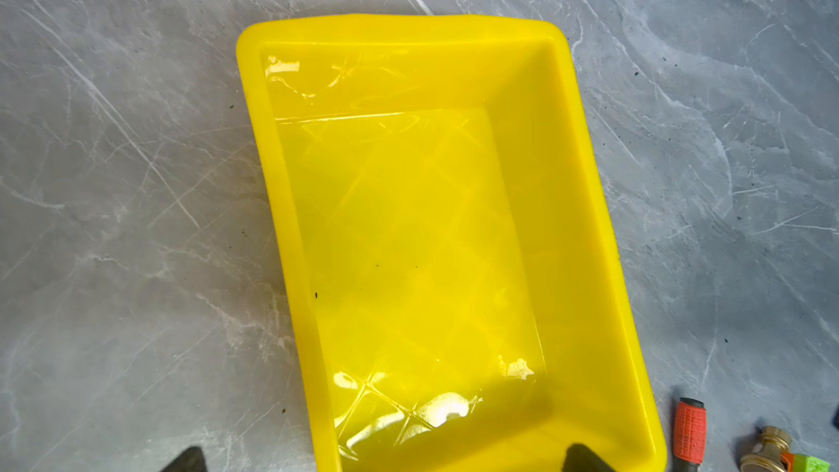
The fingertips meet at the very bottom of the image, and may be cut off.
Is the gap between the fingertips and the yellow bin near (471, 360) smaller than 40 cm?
Yes

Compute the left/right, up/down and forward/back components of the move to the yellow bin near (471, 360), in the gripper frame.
Right by 5.6 cm, down by 8.2 cm, forward by 13.2 cm

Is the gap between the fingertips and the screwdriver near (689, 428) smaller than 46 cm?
Yes

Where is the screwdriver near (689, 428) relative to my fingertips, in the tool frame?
Right by 23.1 cm, down by 14.8 cm, forward by 13.3 cm

